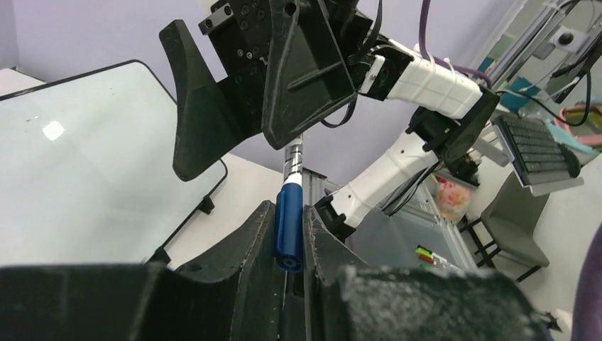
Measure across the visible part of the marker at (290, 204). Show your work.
Physical span ≈ 1.2 cm
Edges: (276, 204), (302, 204)
Apparent span = 302 − 276 = 26 px
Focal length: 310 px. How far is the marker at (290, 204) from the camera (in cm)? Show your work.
Depth = focal length × physical span / apparent span = 310 × 1.2 / 26 = 14.3 cm
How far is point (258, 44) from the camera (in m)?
0.214
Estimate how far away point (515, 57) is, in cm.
65.8
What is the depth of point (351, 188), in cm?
55.2
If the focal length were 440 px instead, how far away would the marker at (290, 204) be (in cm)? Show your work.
Depth = focal length × physical span / apparent span = 440 × 1.2 / 26 = 20.3 cm
